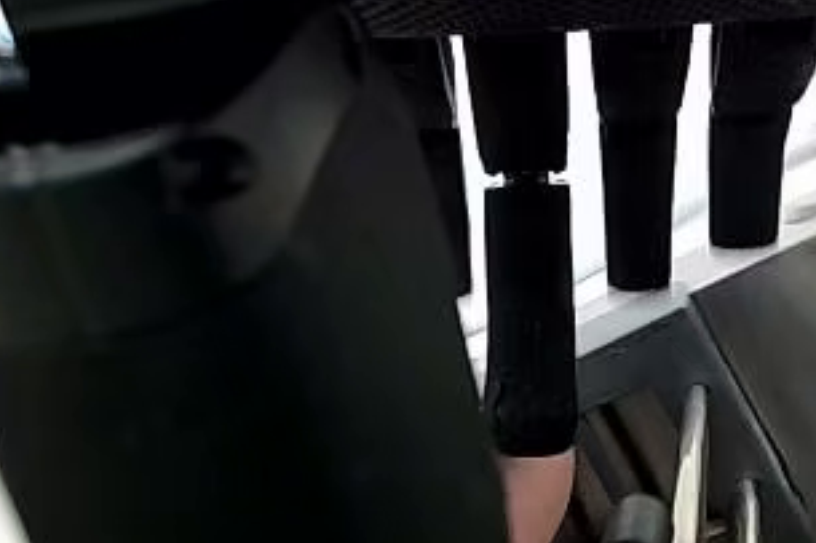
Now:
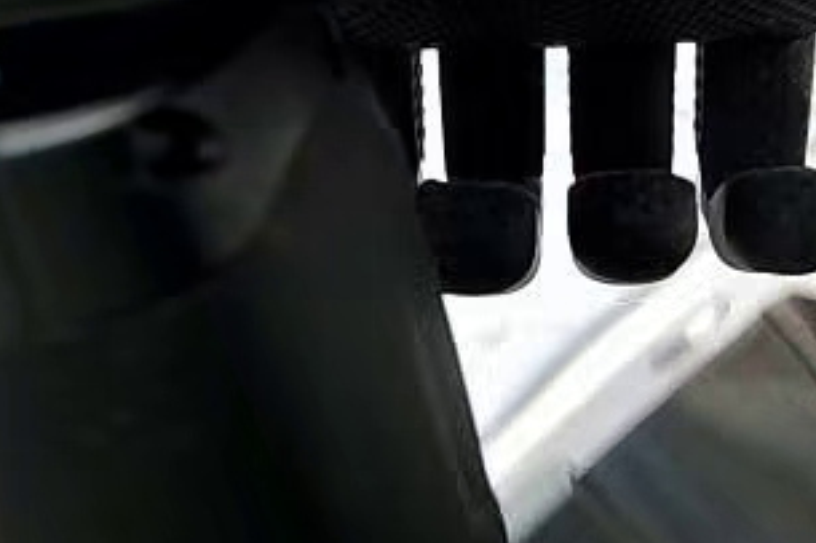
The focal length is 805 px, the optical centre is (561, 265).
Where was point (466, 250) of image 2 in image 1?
moved
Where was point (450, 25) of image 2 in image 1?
on the gripper
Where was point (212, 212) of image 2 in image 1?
on the gripper
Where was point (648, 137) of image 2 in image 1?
moved
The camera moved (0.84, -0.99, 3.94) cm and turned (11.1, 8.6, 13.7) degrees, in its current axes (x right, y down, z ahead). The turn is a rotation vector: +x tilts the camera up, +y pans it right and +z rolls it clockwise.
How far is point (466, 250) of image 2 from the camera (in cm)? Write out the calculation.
Match in image 1: it moved, so can't triangulate
Estimated depth ≈ 12.5 cm
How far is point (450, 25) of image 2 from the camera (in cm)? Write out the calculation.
Match in image 1: it moves with the camera, so can't triangulate
Estimated depth ≈ 7.8 cm
